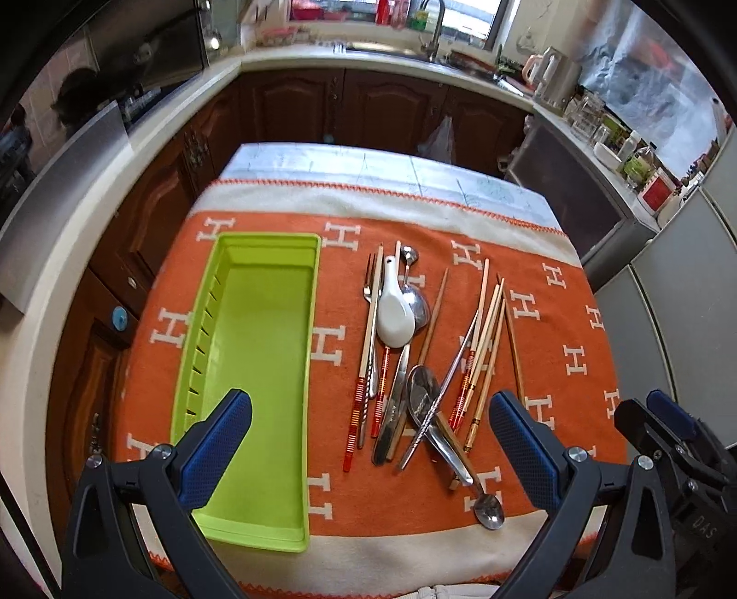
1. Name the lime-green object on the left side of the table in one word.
Tray
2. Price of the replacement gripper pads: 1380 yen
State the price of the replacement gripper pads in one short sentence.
The replacement gripper pads cost 1380 yen.
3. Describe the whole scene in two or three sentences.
A table in a kitchen is covered with an orange and cream cloth patterned with pale H shapes. An empty green tray sits on the left, and a loose pile of chopsticks, spoons and other cutlery lies to its right. Dark wooden cabinets and a pale countertop with a sink run around the back of the room.
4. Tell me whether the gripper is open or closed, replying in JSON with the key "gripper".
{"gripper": "open"}
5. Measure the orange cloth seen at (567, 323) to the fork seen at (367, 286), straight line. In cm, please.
30.9 centimetres
